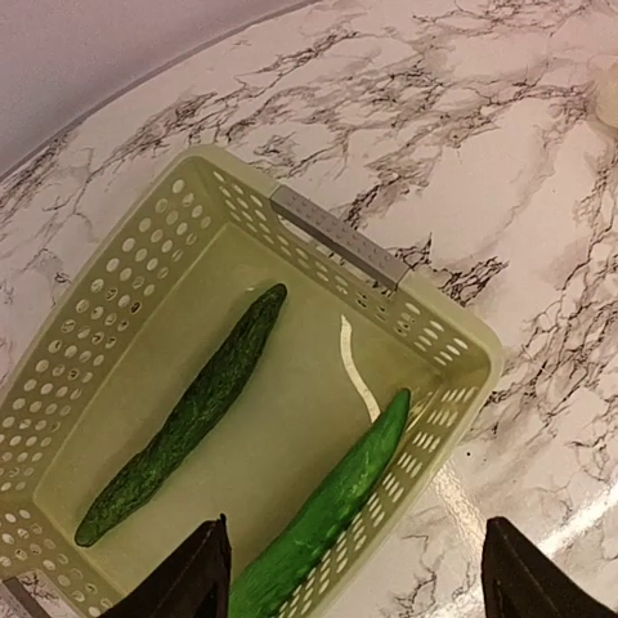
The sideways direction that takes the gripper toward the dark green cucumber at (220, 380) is left.
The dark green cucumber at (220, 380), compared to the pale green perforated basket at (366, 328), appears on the left side in the image.
